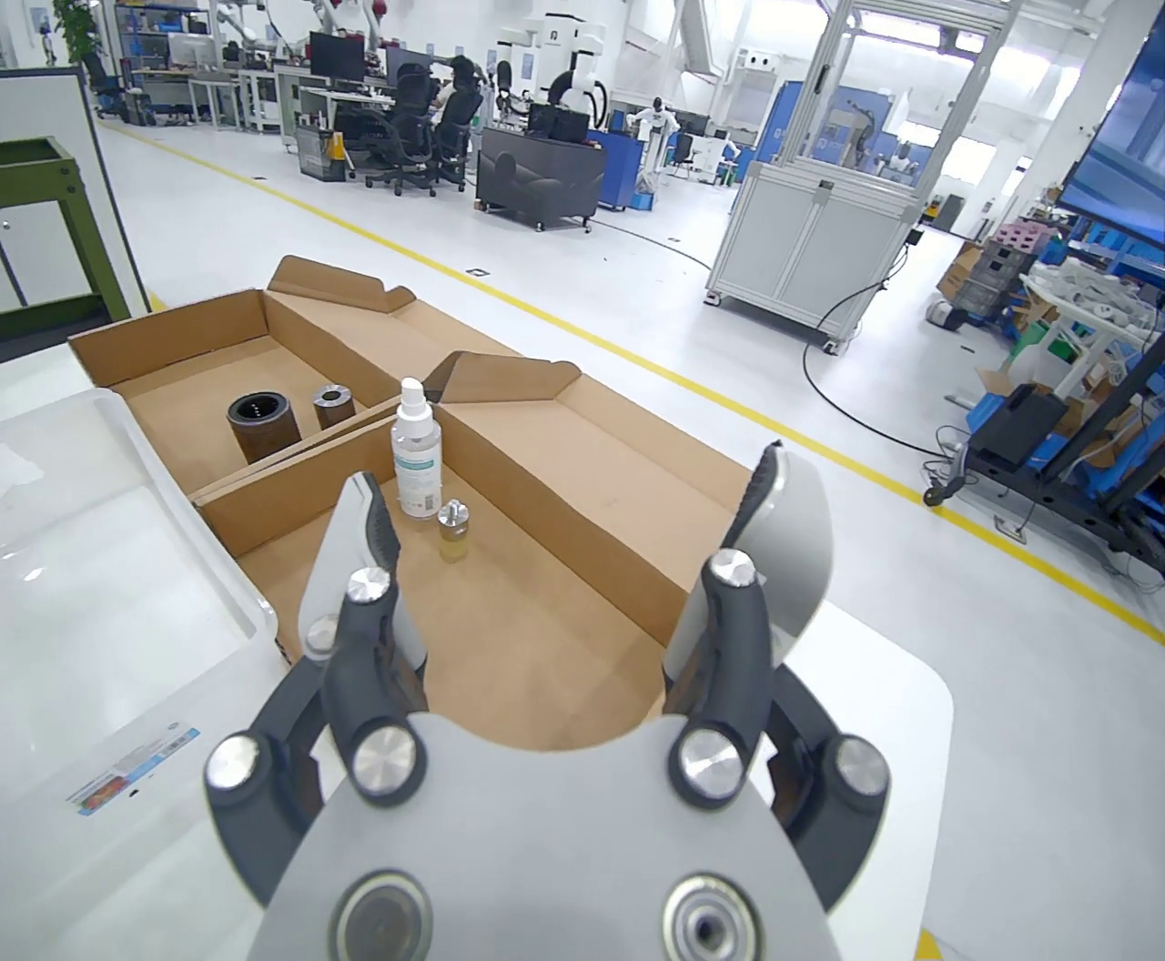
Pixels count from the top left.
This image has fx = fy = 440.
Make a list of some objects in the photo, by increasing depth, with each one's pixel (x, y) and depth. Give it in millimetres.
1. white spray bottle: [416, 436]; 347 mm
2. small glass bottle: [453, 518]; 358 mm
3. brown cardboard box: [595, 519]; 359 mm
4. dark metal cylinder: [263, 424]; 375 mm
5. dark metal cylinder: [333, 404]; 436 mm
6. computer monitor: [341, 58]; 3079 mm
7. computer monitor: [396, 57]; 3166 mm
8. brown cardboard box: [959, 269]; 3297 mm
9. black office chair: [405, 147]; 3411 mm
10. black office chair: [452, 132]; 3511 mm
11. computer monitor: [197, 51]; 3906 mm
12. blue cabinet: [623, 153]; 3939 mm
13. black office chair: [682, 159]; 6621 mm

